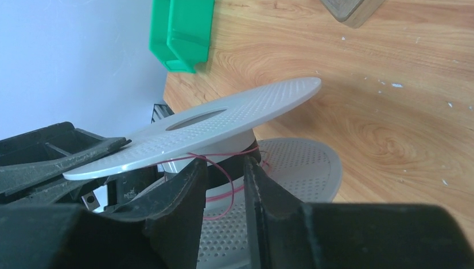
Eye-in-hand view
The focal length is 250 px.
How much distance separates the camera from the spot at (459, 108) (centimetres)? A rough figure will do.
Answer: approx. 17 cm
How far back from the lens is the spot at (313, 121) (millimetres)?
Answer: approx. 263 mm
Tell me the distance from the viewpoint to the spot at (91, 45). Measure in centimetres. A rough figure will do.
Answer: approx. 54 cm
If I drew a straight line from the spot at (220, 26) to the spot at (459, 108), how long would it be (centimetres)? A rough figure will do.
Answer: approx. 35 cm
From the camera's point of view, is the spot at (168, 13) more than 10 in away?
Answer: yes
